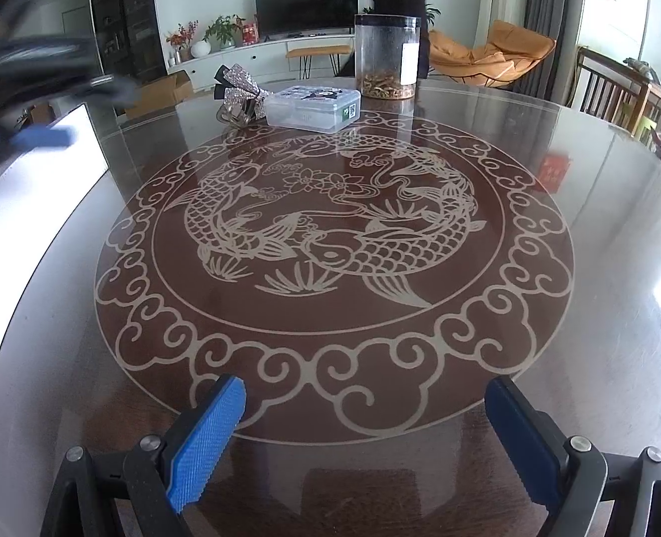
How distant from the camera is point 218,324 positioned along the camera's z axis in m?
0.137

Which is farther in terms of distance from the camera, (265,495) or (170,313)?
(170,313)

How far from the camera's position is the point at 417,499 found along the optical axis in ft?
0.274

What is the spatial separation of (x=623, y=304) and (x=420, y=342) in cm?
12.8

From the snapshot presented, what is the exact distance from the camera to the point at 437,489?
8.5 cm

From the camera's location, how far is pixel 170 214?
20.2 centimetres

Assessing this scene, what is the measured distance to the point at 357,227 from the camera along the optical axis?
0.564ft

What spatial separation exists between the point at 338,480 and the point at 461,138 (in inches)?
10.75

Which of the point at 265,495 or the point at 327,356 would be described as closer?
the point at 265,495

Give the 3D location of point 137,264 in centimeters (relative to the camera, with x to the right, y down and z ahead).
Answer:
(-12.5, -0.5, 17.1)

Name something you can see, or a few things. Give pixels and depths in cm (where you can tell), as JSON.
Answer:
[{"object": "brown floor", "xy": [33, 189]}, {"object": "fish medallion", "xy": [333, 244], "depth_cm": 16.5}, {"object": "black lid", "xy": [387, 21]}, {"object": "shiny silver bow", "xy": [238, 92]}, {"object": "orange chair", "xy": [488, 57]}, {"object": "printed lid", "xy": [314, 102]}]

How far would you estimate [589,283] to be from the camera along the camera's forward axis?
12.5cm

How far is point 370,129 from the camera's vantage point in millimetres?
264

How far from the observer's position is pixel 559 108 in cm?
36.1

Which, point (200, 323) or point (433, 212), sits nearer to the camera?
point (200, 323)

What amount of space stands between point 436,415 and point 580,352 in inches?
3.04

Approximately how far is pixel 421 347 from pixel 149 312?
0.139 metres

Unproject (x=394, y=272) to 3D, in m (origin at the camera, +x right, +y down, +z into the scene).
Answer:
(0.031, 0.002, 0.148)
